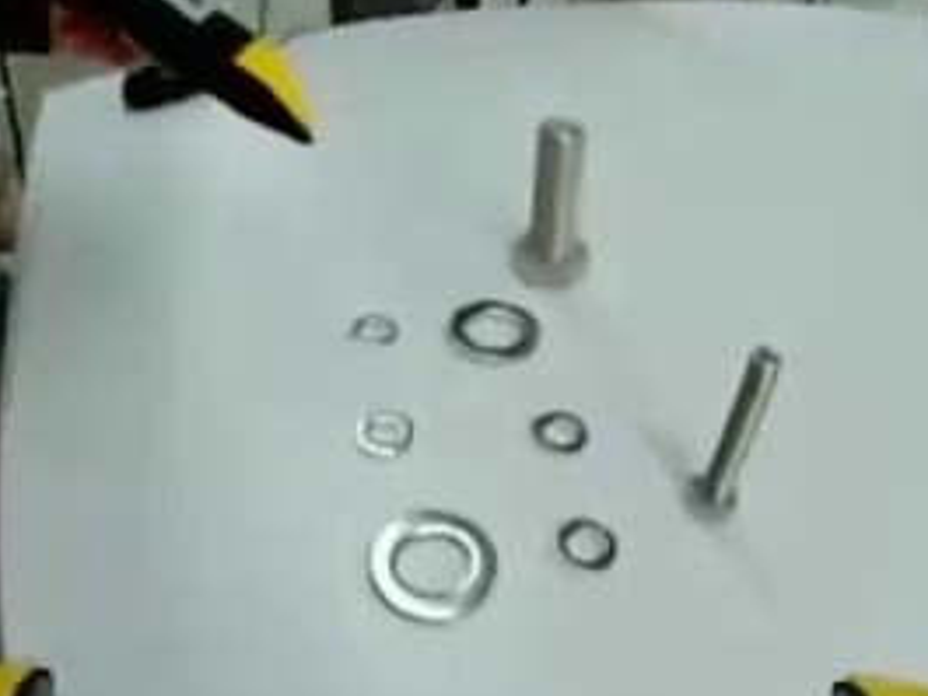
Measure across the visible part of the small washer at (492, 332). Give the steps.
True size: about 3.4 cm
Edges: (449, 332), (537, 332)
Size in the image = 537 - 449 = 88 px
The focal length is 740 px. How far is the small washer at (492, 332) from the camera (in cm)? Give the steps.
Distance = focal length * true size / size in the image = 740 * 3.4 / 88 = 28.6 cm
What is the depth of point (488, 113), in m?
0.450
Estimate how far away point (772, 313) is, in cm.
29.1
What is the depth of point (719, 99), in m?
0.479
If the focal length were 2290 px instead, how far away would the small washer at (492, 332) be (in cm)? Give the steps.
Distance = focal length * true size / size in the image = 2290 * 3.4 / 88 = 88.5 cm
